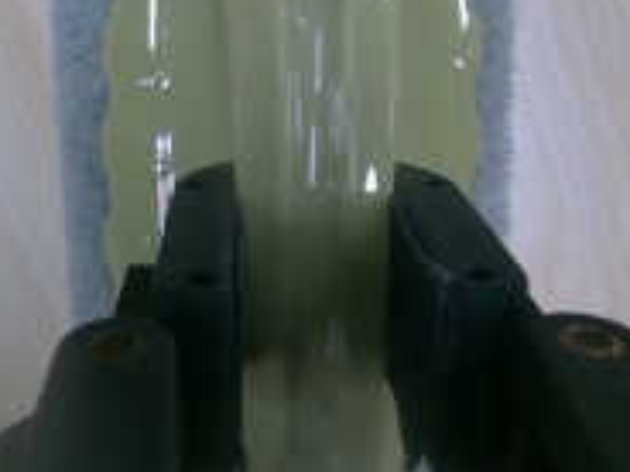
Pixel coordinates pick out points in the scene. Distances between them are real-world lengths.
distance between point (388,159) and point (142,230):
4.3 cm
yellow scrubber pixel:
(289,94)
